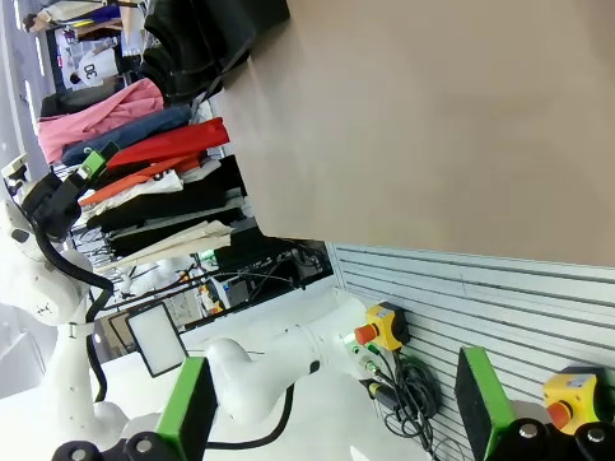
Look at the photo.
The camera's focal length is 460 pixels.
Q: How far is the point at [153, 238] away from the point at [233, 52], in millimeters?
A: 1566 mm or so.
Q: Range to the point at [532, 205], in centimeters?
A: Approximately 36.7 cm.
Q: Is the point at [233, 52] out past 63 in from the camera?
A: nope
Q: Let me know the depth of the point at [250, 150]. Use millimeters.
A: The camera is 1050 mm from the point at [250, 150].
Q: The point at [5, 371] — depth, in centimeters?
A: Roughly 288.1 cm from the viewpoint.
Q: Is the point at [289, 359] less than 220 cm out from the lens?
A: yep
